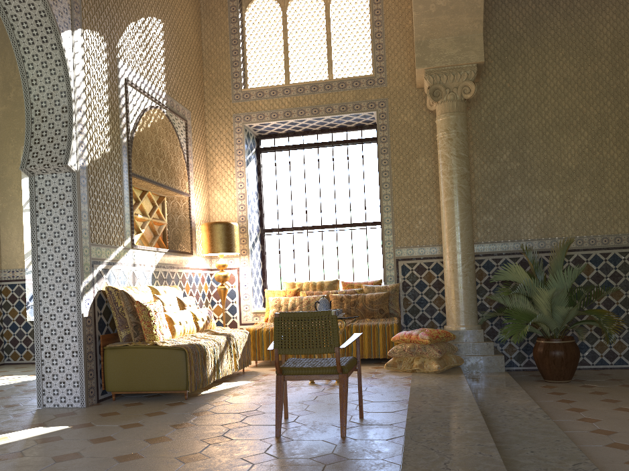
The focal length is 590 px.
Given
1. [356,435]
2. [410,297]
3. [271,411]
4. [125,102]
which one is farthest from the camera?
[410,297]

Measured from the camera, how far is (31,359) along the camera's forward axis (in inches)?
523

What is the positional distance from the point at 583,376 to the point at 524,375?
1.00 m

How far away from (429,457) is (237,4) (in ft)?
36.0

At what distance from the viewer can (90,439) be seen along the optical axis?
19.2 feet

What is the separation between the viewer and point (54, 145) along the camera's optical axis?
787cm

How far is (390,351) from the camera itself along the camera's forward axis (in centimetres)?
966

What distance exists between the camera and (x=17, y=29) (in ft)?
25.6

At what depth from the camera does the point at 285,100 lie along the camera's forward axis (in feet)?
41.6

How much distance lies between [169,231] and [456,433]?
289 inches

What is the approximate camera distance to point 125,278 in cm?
898

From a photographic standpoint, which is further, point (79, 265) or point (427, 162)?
point (427, 162)

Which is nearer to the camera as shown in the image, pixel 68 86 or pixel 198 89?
pixel 68 86

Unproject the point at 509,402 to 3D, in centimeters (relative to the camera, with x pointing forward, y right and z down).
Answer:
(765, 255, 219)

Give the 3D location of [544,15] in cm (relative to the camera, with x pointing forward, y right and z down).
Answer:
(1186, 447, -425)

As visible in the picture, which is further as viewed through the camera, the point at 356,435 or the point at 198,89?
the point at 198,89

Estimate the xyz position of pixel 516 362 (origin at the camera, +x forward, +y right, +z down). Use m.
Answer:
(11.41, 3.93, 2.48)

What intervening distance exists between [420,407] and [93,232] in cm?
494

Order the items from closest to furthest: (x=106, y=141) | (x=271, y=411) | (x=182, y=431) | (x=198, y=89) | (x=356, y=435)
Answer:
(x=356, y=435), (x=182, y=431), (x=271, y=411), (x=106, y=141), (x=198, y=89)

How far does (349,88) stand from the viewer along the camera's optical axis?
12.4 m

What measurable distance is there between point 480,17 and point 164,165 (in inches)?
243

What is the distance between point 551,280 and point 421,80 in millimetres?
4565

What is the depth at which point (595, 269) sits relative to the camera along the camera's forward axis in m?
11.3
